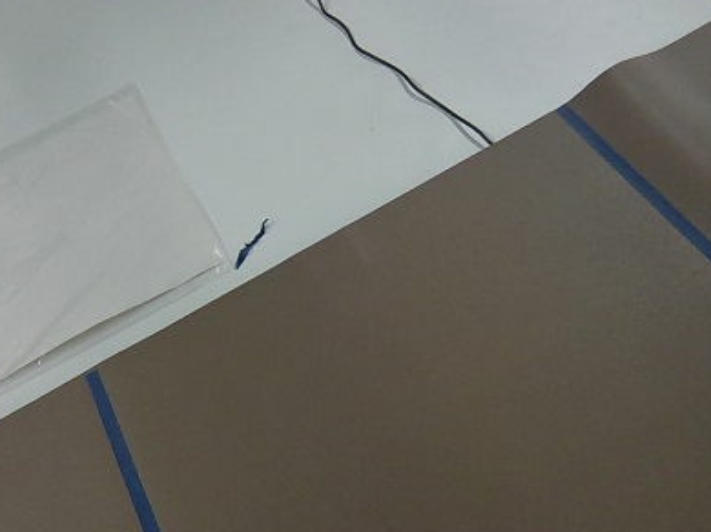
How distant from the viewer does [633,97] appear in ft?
2.10

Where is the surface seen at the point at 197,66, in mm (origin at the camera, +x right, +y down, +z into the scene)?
(-169, -214, 922)

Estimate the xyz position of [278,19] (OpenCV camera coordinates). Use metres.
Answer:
(-0.085, -0.270, 0.940)

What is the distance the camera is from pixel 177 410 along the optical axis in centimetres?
56.8

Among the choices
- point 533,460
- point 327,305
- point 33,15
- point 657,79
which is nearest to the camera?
point 533,460

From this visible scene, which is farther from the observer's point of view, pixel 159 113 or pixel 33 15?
pixel 33 15

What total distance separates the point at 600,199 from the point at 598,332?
0.11 m

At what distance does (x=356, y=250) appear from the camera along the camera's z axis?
0.61m

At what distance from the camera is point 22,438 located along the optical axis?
0.58 metres

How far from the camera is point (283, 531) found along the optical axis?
508 mm

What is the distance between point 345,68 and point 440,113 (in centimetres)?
12.2

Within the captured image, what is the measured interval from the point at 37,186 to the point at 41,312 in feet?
0.52

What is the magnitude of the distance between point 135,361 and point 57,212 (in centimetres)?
30.7

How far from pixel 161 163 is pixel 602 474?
545 millimetres

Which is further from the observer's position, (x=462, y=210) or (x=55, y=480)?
(x=462, y=210)

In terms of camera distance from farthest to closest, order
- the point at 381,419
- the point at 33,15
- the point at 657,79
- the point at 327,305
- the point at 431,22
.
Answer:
1. the point at 33,15
2. the point at 431,22
3. the point at 657,79
4. the point at 327,305
5. the point at 381,419

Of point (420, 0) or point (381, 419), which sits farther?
point (420, 0)

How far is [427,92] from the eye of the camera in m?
0.83

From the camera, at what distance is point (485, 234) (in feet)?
1.96

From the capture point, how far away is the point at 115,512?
537mm

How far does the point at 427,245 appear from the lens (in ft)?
1.98

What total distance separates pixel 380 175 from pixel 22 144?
39.9cm

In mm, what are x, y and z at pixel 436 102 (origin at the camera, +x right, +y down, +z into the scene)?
(78, -157, 825)
